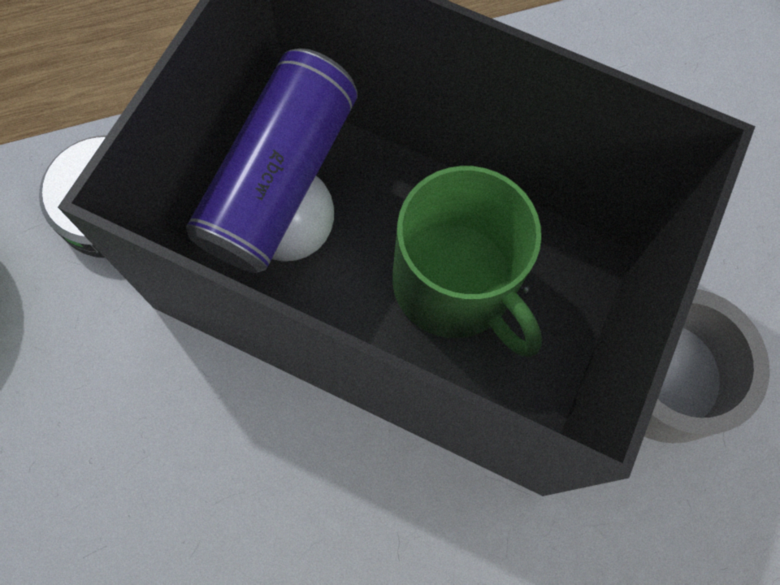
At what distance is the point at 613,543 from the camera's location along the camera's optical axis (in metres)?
0.480

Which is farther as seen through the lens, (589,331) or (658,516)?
(589,331)

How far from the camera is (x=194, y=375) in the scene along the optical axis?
50.7 cm

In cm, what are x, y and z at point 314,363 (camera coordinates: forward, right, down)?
(42.7, -4.4, 4.1)

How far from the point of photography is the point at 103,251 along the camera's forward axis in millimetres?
410

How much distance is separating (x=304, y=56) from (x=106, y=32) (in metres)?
1.426

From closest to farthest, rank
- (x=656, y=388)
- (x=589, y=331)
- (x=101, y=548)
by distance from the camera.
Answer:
(x=656, y=388) → (x=101, y=548) → (x=589, y=331)

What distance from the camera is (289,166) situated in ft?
1.410

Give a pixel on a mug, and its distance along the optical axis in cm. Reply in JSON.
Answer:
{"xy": [467, 255], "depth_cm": 52.9}

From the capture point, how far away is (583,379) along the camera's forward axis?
50.4cm

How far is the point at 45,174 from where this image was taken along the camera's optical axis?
20.22 inches

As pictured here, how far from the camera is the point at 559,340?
519 mm

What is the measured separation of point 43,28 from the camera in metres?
1.657

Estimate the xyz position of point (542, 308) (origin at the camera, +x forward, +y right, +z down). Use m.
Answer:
(0.526, 0.110, 0.011)

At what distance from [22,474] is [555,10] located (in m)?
0.538

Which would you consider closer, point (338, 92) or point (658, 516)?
point (338, 92)

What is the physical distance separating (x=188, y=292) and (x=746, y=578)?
0.397 m

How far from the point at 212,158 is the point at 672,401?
0.359 metres
